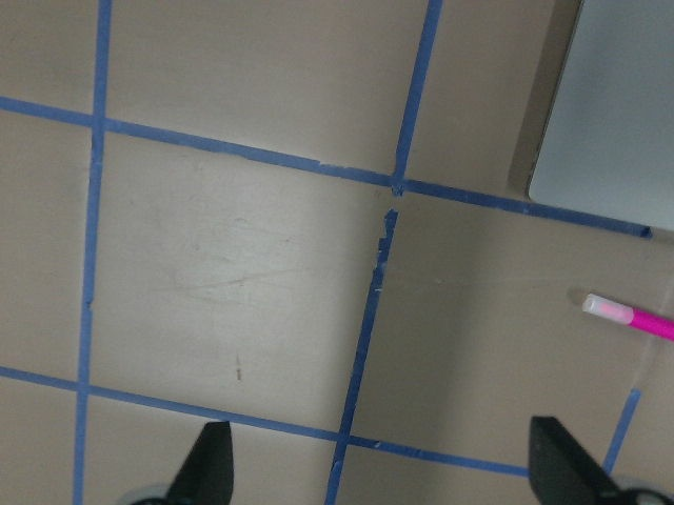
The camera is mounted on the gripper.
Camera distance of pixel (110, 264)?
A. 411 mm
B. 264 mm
A. 411 mm
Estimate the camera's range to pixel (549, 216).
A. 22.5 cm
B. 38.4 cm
B. 38.4 cm
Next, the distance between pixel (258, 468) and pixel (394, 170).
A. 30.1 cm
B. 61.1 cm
A. 30.1 cm
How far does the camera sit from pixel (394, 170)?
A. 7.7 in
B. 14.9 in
B. 14.9 in
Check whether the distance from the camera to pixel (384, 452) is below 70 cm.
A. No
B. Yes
B. Yes
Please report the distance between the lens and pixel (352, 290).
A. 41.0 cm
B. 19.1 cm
A. 41.0 cm
